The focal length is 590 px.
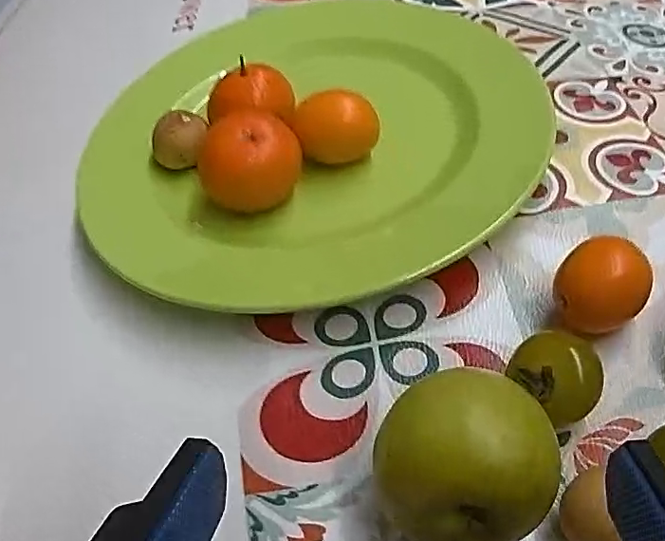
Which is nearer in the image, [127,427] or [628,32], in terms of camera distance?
[127,427]

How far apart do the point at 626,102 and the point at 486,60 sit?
0.08 metres

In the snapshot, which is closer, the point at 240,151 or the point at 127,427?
the point at 127,427

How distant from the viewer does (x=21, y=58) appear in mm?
419

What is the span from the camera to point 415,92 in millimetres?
278

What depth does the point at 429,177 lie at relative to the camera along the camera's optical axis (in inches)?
9.36

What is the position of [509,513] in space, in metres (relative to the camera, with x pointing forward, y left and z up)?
(0.125, -0.041, -0.058)

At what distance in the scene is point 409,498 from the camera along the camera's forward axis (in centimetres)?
12.9

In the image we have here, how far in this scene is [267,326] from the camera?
21.1 cm

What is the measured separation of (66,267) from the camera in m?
0.25

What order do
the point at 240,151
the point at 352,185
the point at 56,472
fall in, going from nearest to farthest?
1. the point at 56,472
2. the point at 240,151
3. the point at 352,185

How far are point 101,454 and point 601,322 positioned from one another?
0.18 meters

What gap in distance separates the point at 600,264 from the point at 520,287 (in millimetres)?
37

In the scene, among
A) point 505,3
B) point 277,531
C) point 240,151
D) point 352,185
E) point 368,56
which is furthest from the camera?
point 505,3

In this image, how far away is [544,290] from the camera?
0.20 meters

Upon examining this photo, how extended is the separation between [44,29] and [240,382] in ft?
1.40

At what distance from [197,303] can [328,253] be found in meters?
0.05

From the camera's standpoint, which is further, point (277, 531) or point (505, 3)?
point (505, 3)

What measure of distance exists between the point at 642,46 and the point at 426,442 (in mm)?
295

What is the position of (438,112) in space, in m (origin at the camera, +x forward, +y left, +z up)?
(0.265, -0.049, 0.075)

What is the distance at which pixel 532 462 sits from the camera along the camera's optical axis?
0.13m

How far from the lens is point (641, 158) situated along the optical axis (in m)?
0.24

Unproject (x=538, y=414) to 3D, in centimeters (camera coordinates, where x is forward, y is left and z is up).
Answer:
(13.4, -5.0, -3.5)
